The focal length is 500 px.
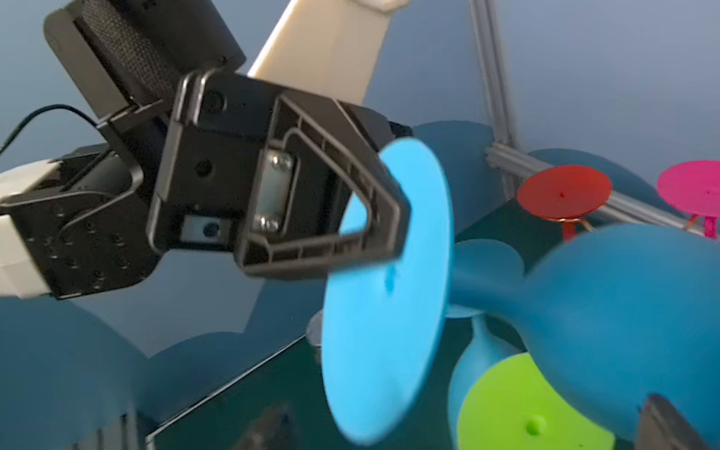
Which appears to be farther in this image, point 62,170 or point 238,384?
point 238,384

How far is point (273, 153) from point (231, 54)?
0.084 meters

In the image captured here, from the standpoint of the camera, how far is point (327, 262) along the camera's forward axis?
0.558ft

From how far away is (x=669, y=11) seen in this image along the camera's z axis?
0.521m

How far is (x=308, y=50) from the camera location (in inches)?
8.08

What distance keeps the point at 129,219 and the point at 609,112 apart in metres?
0.660

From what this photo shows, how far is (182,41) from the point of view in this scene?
24.2 centimetres

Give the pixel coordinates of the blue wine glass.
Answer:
(663, 326)

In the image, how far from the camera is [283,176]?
19.5 cm

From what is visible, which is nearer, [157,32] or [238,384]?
[157,32]

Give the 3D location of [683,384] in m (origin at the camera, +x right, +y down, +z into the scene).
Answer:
(0.097, 0.045, 0.142)

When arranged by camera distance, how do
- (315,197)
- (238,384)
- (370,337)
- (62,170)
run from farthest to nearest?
1. (238,384)
2. (62,170)
3. (315,197)
4. (370,337)

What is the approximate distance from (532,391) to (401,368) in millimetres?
151

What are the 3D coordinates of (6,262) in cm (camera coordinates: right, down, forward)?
(-17.9, 1.4, 30.6)

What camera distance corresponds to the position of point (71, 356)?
0.796 m

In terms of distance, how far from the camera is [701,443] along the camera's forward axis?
0.076 m

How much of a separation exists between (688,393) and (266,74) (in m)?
0.185

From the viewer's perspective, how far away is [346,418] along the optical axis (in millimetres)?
155
